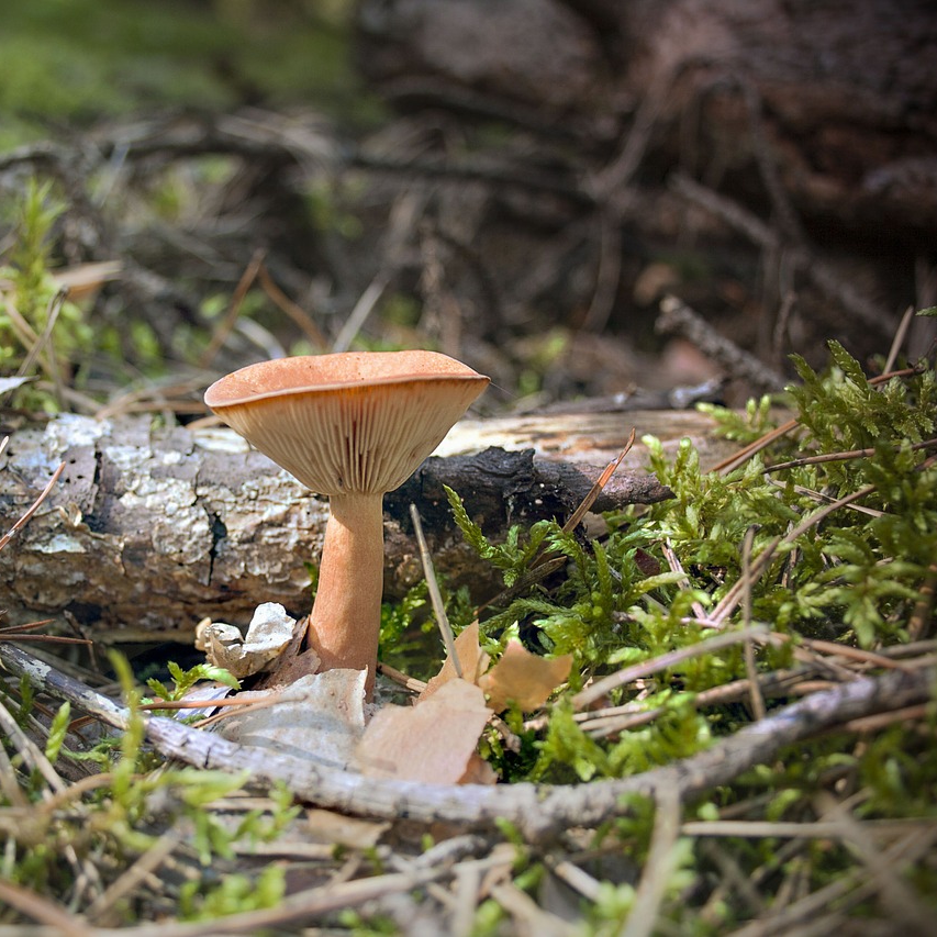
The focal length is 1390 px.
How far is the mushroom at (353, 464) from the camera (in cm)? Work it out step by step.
Endpoints: (366, 353), (368, 693)
Actual span: about 6.2 cm
Span in the image = sqrt((368 - 366)^2 + (693 - 353)^2) = 340 px
Distance from the camera = focal length * actual span / span in the image = 1390 * 6.2 / 340 = 25.3 cm
